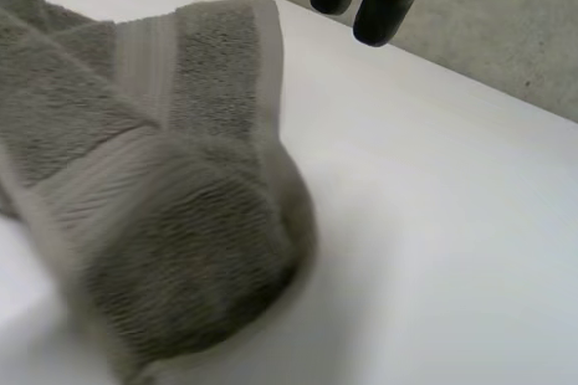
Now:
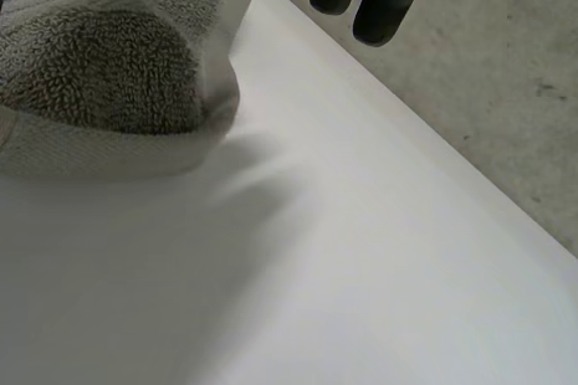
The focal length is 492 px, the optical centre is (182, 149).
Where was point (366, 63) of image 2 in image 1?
[398, 44]
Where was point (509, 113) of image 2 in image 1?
[565, 47]
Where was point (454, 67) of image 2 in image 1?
[491, 20]
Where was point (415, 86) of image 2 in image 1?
[457, 50]
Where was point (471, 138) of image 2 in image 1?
[533, 83]
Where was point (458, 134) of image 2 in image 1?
[517, 83]
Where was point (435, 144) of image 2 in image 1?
[498, 104]
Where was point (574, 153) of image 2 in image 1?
out of view
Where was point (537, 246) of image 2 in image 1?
out of view
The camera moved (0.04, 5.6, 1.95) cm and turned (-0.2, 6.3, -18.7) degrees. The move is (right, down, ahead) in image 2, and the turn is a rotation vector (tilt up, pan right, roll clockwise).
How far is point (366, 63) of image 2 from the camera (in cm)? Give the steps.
In image 1: (398, 44)
Lens distortion: small
Without the rotation = (398, 44) rotated by (0.2, -6.3, 18.7) degrees = (358, 110)
Shift in y = 110 - 63 = 47 px
Pixels from centre = 110 - 149 = -39 px
Depth = (focal length * move down - pixels from centre * move ahead) / shift = (492 * 5.6 - (-39) * 1.95) / 47 = (2755.2 - (-76.05)) / 47 = 2831.25 / 47 = 60.2 cm
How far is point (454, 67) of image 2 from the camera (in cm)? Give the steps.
In image 1: (491, 20)
Lens distortion: small
Without the rotation = (491, 20) rotated by (0.2, -6.3, 18.7) degrees = (444, 117)
Shift in y = 117 - 67 = 50 px
Pixels from centre = 117 - 149 = -32 px
Depth = (focal length * move down - pixels from centre * move ahead) / shift = (492 * 5.6 - (-32) * 1.95) / 50 = (2755.2 - (-62.4)) / 50 = 2817.6 / 50 = 56.4 cm
